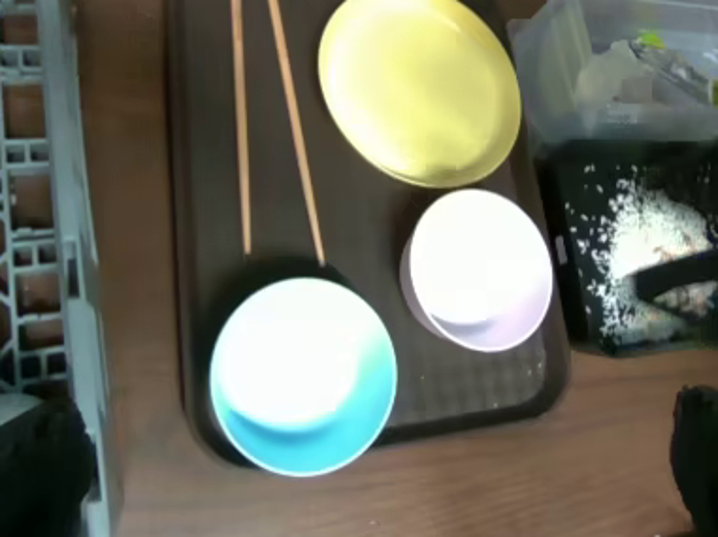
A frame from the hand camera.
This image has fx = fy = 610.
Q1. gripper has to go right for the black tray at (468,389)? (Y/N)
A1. Y

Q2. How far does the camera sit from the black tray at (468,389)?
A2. ~470 mm

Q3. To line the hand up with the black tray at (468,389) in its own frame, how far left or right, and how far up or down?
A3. 76 mm to the right and 260 mm down

